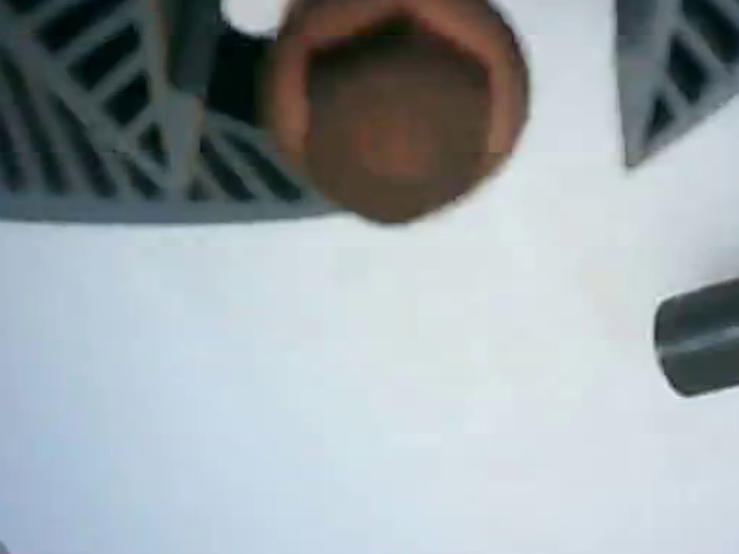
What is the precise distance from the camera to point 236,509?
204 millimetres

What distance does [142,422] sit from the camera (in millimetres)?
211

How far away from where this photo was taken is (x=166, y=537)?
193 millimetres

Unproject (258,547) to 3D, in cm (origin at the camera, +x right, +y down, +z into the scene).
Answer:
(-3.3, 8.1, 19.9)

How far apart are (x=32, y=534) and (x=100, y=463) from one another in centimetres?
2.5

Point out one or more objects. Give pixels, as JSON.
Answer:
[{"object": "bolt", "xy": [395, 104]}]

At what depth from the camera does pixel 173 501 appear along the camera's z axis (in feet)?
0.66

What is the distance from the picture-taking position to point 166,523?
0.20m

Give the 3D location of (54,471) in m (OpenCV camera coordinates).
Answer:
(-0.091, 0.056, 0.195)

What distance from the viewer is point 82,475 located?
0.20 m

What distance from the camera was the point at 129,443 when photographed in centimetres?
20.6

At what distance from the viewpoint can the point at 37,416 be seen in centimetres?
20.3
